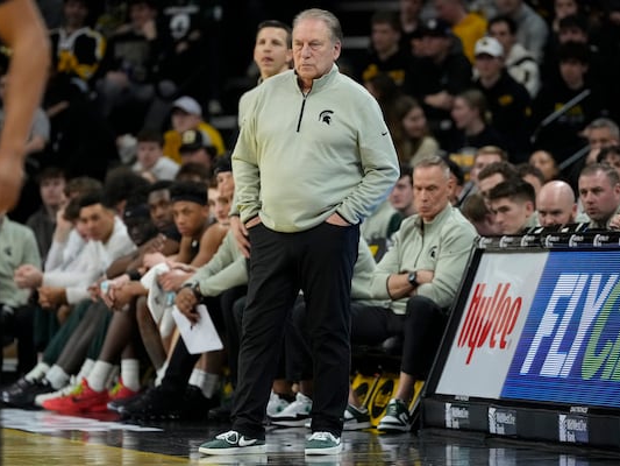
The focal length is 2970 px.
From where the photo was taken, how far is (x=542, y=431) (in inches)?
632

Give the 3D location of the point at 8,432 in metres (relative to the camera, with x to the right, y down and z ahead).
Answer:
(-1.85, 1.23, 18.25)

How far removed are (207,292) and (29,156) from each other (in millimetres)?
13983

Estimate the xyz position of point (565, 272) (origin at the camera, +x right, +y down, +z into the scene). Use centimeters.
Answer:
(143, 22, 1661)

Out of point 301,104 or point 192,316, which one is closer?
point 301,104

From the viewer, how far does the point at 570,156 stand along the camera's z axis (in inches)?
1053

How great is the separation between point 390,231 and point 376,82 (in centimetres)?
530

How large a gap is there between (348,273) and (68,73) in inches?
813

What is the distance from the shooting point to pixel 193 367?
2089cm

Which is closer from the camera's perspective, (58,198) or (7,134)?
(7,134)

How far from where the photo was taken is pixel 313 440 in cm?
1521

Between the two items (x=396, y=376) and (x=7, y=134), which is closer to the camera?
(x=7, y=134)

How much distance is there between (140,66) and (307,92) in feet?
66.8

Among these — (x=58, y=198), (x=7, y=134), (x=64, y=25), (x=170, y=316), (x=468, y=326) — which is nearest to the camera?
(x=7, y=134)

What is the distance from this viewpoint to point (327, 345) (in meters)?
15.4

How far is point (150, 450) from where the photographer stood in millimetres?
15999

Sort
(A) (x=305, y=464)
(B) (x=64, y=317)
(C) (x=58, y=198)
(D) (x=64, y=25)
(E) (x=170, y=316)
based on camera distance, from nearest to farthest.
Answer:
(A) (x=305, y=464)
(E) (x=170, y=316)
(B) (x=64, y=317)
(C) (x=58, y=198)
(D) (x=64, y=25)

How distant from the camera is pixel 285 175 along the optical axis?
49.8ft

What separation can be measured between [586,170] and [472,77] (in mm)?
11202

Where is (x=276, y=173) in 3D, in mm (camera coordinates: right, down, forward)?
(-173, -308, 15258)

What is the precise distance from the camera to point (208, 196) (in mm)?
21484

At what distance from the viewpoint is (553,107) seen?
27783mm

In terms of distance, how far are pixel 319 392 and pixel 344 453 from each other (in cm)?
40
